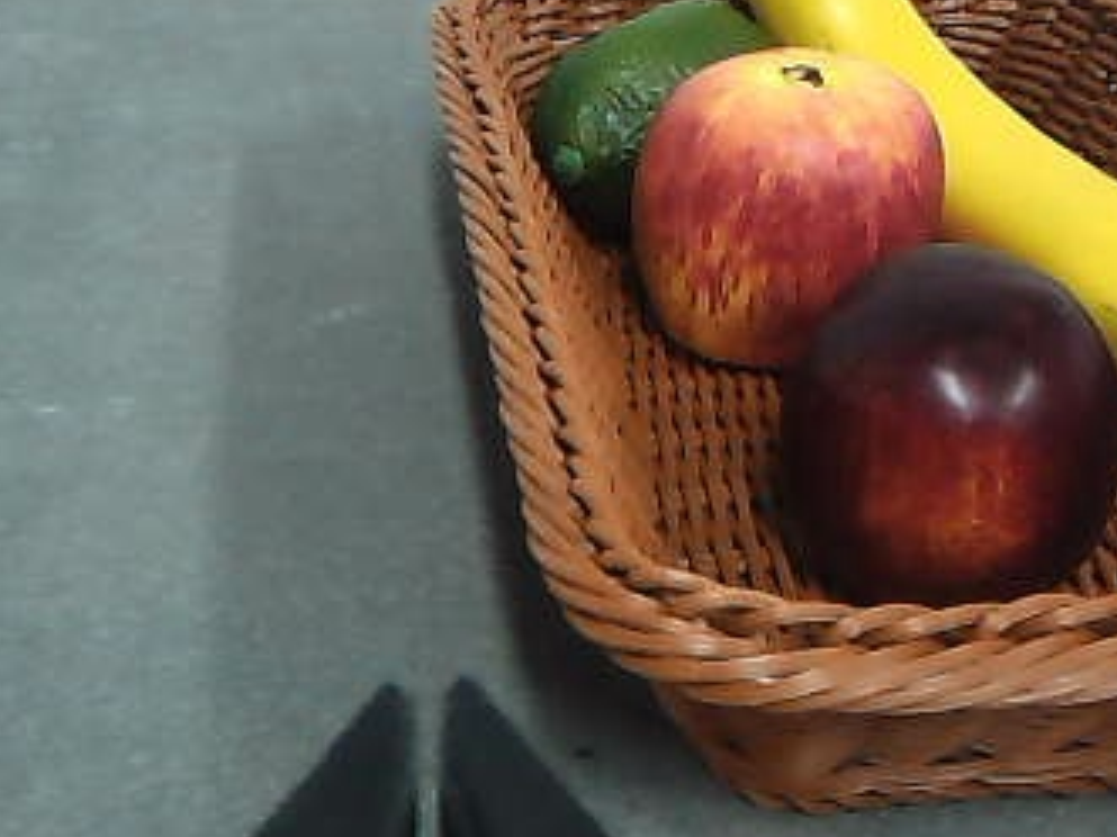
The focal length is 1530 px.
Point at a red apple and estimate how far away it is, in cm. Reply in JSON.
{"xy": [791, 170], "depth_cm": 32.4}
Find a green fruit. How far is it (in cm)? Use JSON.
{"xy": [595, 106], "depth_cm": 39.3}
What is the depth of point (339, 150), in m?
0.489
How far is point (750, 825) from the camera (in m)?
0.261
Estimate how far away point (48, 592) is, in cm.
31.0
